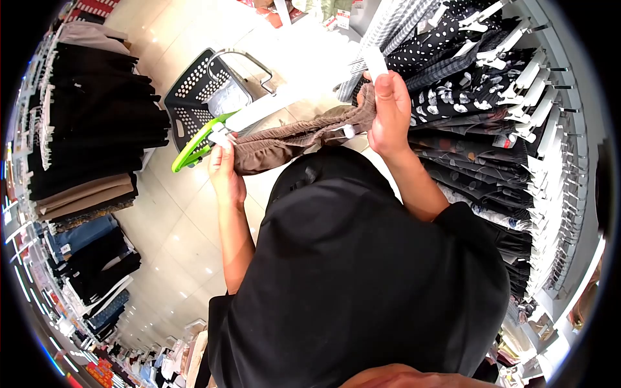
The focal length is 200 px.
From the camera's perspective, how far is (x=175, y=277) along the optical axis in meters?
1.70

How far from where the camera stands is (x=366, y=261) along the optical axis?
0.19m

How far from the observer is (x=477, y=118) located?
261 mm

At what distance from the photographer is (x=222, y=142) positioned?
1.047 feet

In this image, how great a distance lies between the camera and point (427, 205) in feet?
0.98

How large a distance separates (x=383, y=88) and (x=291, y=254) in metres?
0.24

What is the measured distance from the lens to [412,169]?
0.28 meters

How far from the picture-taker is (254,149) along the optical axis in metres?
0.34

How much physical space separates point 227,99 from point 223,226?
106.9cm

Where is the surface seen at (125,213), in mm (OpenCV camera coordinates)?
(-2046, 268, 1519)

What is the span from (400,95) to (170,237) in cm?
205.3

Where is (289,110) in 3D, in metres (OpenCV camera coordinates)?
(-0.119, -0.527, 1.245)

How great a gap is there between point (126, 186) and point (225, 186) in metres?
1.29

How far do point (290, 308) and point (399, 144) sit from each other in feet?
0.80

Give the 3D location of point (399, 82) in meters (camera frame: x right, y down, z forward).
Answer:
(0.122, -0.143, 0.216)

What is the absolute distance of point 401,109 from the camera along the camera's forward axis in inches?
8.91

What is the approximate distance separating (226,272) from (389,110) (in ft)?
1.39

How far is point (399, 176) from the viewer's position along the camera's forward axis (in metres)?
0.30
